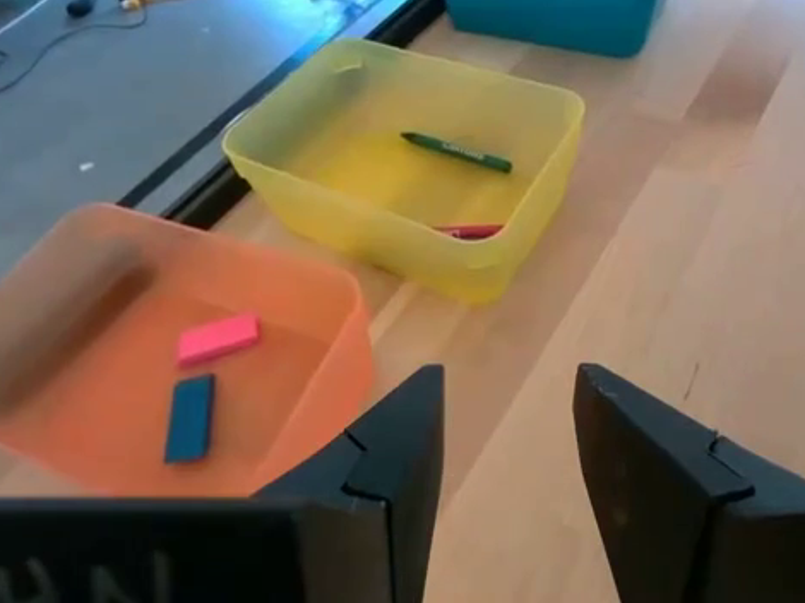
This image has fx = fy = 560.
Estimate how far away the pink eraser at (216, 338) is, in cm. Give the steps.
Real size: about 5.1 cm
Edges: (176, 353), (259, 323)
Apparent size = sqrt((259 - 176)^2 + (353 - 323)^2) = 88 px
Depth = focal length * real size / apparent size = 560 * 5.1 / 88 = 32.5 cm
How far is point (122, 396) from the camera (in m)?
0.314
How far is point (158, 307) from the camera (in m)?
0.348
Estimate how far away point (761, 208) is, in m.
0.346
